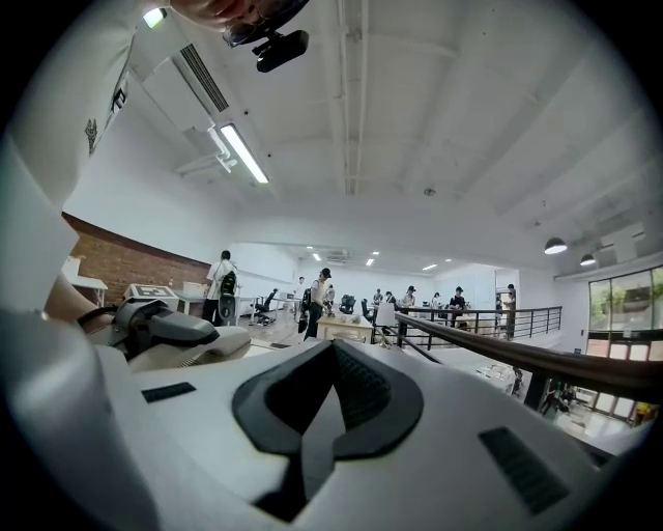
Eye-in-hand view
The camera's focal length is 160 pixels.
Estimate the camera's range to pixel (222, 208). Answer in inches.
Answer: 126.7 inches.
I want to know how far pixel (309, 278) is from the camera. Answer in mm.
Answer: 6011 millimetres.
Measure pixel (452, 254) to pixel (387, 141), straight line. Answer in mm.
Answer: 2728 millimetres.
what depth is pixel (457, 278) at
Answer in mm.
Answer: 4767 millimetres.
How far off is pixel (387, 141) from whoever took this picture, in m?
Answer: 2.136 metres.
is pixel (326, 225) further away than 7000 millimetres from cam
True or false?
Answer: False.
